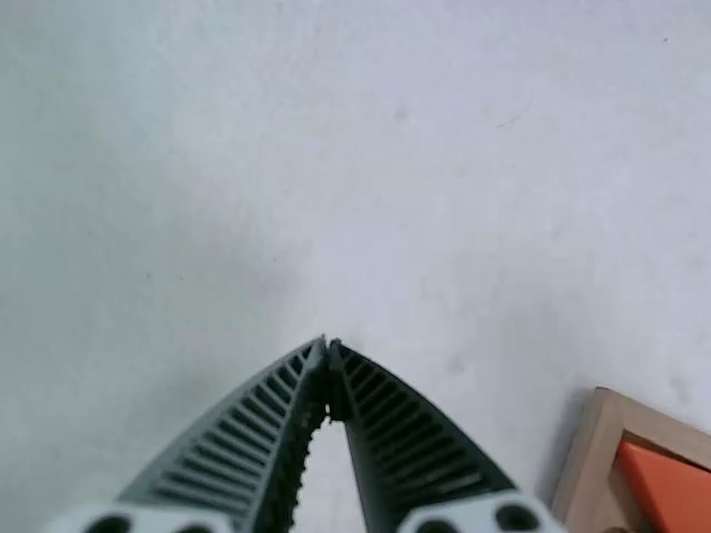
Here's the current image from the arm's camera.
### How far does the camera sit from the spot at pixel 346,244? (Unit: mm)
Approximately 163 millimetres.

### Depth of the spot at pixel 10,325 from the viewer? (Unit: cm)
Approximately 14.7 centimetres.

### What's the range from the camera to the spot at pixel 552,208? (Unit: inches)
Approximately 6.9 inches.

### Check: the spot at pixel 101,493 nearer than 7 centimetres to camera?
No.

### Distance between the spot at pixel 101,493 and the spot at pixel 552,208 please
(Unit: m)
Approximately 0.167 metres.

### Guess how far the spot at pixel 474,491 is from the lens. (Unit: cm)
Approximately 8.0 centimetres.

